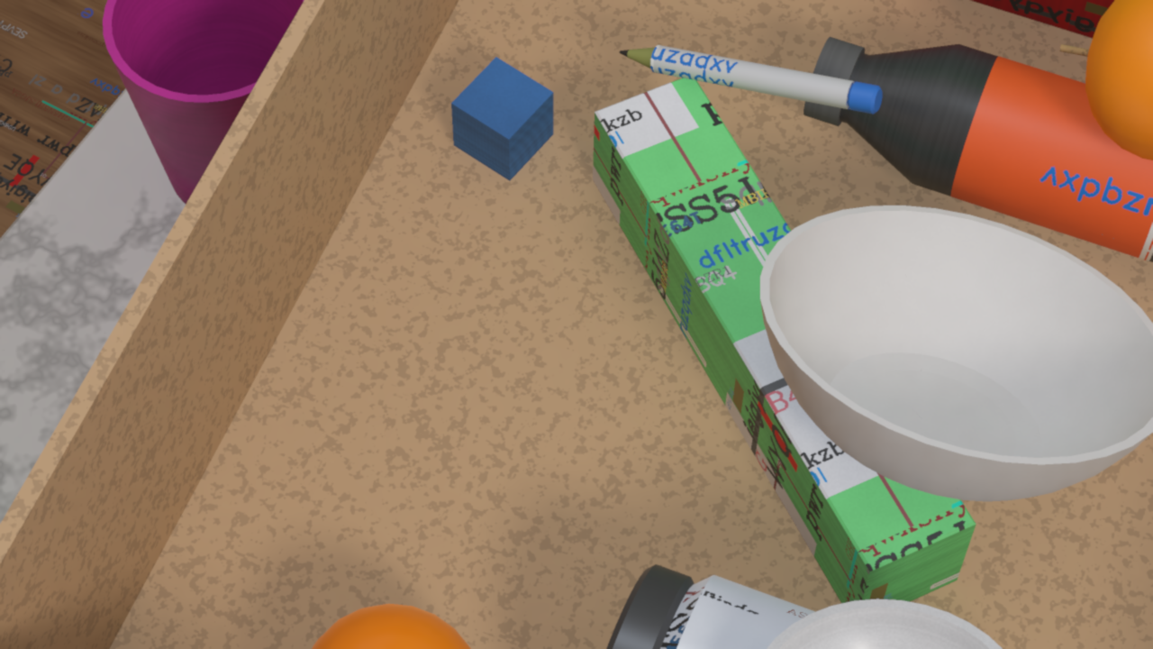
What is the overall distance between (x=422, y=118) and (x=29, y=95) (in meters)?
1.074

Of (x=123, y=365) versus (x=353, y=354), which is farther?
(x=353, y=354)

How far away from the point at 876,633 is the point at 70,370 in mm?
310

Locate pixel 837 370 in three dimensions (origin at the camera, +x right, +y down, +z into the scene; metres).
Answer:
(0.085, 0.015, 0.786)

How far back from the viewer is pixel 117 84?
1.909 m

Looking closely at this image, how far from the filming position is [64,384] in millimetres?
845

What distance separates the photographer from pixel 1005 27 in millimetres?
926

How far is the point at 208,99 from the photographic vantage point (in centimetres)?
80.1

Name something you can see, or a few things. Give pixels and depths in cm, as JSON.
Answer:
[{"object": "bowl", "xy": [957, 351], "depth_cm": 80.4}, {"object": "pen", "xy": [759, 77], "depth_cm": 83.9}]

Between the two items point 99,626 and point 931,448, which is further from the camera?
point 99,626

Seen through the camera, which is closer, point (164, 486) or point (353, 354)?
point (164, 486)

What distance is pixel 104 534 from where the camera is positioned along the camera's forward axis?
0.751 metres

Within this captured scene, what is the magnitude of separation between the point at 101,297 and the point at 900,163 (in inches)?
11.38

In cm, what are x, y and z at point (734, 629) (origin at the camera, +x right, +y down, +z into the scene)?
(4.7, 9.0, 71.7)

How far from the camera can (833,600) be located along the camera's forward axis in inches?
31.58

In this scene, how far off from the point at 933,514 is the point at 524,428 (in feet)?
0.487

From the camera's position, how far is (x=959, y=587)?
0.805 metres

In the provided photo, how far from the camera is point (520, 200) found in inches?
34.76
